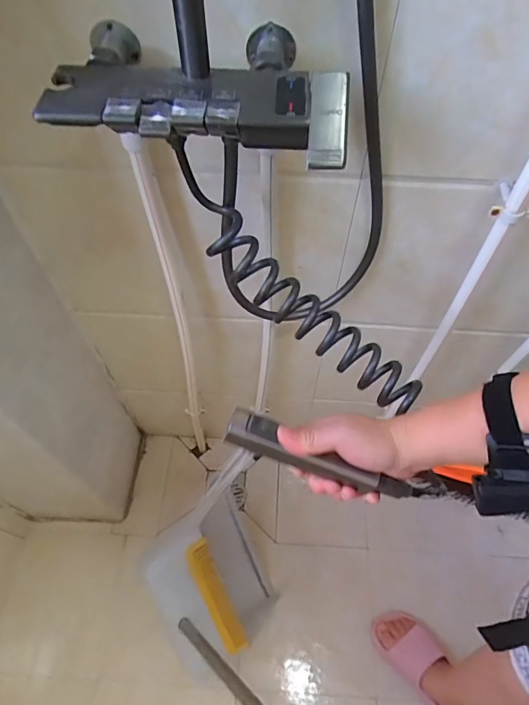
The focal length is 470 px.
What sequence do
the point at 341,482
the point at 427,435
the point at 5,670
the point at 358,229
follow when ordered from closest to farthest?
the point at 427,435
the point at 341,482
the point at 358,229
the point at 5,670

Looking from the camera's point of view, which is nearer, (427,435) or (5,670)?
(427,435)

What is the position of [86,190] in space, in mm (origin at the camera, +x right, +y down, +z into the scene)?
(-234, -213, 612)

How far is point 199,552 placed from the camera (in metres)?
0.935

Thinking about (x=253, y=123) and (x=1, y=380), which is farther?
(x=1, y=380)

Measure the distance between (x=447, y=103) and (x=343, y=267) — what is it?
0.835 feet

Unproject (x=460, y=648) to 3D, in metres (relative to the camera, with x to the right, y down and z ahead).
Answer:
(0.447, 0.675, 1.064)

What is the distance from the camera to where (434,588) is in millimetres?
1134

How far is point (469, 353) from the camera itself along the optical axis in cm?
85.9

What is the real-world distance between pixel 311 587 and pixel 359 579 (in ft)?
0.399

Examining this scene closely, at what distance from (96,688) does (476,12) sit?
1.317m

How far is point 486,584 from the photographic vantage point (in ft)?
3.680

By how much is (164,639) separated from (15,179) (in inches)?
37.81

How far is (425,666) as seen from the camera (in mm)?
998

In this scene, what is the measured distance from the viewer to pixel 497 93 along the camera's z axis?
0.458m

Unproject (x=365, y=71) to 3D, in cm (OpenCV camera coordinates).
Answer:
(9.9, -27.5, 45.7)

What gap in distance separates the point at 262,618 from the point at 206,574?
9.99 inches

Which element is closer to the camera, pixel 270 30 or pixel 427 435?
pixel 427 435

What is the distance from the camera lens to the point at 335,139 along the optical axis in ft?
1.310

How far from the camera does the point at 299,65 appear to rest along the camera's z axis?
46.2 cm

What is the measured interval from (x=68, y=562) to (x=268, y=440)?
3.230 ft

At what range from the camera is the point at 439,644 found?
40.19 inches

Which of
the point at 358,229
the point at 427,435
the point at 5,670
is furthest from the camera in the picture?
the point at 5,670
